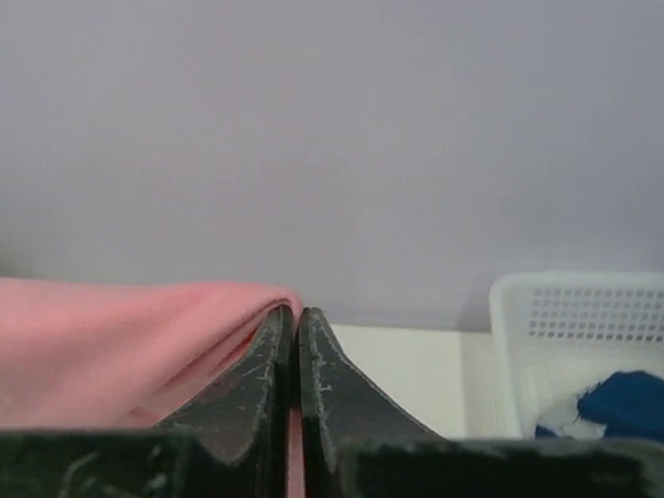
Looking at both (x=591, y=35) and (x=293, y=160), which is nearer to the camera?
(x=591, y=35)

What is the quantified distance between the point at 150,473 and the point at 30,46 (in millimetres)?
619

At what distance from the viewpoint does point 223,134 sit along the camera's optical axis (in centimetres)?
58.3

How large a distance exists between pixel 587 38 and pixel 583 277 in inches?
10.36

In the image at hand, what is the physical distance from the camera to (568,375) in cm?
64.6

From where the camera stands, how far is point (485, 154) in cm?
56.4

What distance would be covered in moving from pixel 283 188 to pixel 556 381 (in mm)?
366

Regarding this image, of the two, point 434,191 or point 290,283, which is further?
point 290,283

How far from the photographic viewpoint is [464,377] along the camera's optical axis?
666 mm

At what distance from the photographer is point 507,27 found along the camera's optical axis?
1.578 feet

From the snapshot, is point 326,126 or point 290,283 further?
point 290,283

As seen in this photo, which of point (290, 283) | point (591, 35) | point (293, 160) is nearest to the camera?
point (591, 35)

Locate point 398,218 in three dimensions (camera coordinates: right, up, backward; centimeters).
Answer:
(7.2, 3.3, -63.0)

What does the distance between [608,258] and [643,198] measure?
3.22 inches

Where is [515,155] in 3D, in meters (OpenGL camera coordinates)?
(0.176, 0.090, -0.562)

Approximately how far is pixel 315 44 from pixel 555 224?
31.0 centimetres

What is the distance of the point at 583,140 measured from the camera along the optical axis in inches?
21.34

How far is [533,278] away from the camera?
2.086 feet

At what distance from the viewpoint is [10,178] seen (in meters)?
0.659

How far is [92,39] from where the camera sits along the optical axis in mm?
529

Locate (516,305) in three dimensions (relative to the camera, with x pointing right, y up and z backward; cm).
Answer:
(20.2, -6.1, -63.9)

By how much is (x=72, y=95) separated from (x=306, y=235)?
0.287 meters

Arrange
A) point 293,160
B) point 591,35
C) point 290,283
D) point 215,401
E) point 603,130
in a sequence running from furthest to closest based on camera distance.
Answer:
1. point 290,283
2. point 293,160
3. point 603,130
4. point 591,35
5. point 215,401
